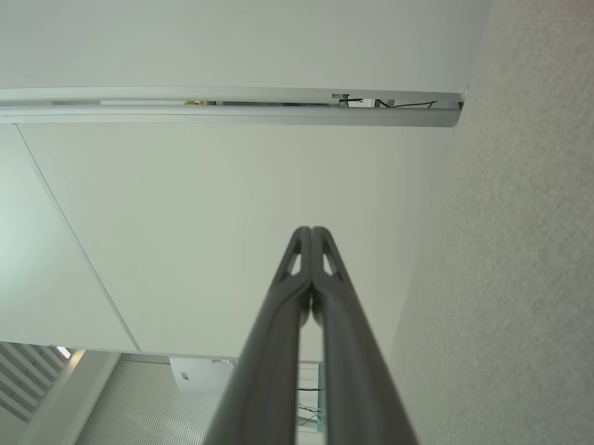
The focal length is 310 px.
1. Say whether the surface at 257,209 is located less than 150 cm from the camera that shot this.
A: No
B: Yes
B: Yes
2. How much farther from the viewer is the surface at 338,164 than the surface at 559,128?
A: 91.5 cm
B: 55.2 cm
B: 55.2 cm
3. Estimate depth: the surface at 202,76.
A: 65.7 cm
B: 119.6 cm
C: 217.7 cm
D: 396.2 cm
A: 65.7 cm
